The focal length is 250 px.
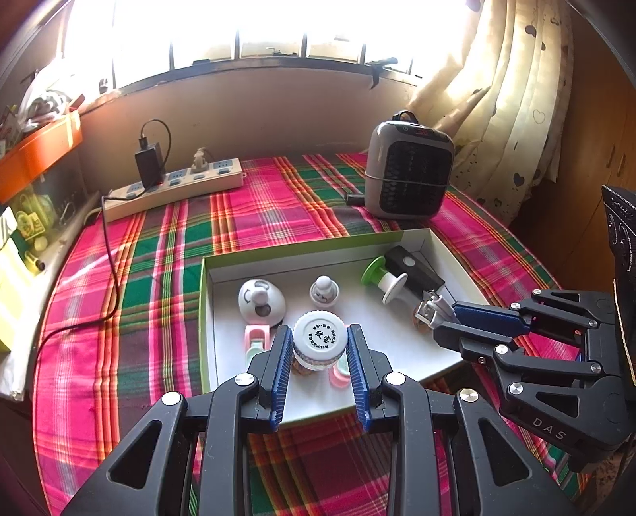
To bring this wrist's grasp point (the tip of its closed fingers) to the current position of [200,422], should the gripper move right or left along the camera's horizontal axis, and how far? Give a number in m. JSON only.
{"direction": "left", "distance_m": 0.038}

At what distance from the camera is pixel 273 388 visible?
7.4 centimetres

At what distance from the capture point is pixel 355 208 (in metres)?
0.333

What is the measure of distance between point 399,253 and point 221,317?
0.179m

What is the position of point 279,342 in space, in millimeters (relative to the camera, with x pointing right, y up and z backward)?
(-17, -32, -102)

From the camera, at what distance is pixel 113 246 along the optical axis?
0.816 feet

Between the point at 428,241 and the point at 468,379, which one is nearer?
the point at 468,379

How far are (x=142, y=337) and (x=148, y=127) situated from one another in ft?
1.439

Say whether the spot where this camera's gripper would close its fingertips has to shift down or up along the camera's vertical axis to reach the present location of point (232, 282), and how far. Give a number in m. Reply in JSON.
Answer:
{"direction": "up", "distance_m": 0.022}

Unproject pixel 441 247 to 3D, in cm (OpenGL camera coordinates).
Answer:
(13.2, 2.4, -23.8)

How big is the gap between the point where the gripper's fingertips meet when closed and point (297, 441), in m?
0.082

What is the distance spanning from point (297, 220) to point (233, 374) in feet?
0.660

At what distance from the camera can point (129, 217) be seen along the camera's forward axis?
298 millimetres

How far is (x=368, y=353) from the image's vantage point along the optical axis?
0.307 feet

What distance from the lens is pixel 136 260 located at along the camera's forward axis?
0.772ft

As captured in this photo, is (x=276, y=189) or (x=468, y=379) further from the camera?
(x=276, y=189)

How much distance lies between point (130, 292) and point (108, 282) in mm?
47

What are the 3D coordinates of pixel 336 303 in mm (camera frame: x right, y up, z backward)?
(17, -30, -216)

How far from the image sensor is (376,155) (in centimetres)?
26.1

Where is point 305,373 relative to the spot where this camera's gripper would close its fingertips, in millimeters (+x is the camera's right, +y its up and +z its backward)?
(-9, -40, -36)

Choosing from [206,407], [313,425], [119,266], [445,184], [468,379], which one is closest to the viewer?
[206,407]

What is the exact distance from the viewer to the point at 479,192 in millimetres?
610

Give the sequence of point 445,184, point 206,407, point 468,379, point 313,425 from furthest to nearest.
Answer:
point 445,184, point 468,379, point 313,425, point 206,407

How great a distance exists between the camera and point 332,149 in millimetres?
515

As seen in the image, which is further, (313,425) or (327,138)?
(327,138)

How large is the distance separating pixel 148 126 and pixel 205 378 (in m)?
0.504

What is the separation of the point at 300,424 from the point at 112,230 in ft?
1.226
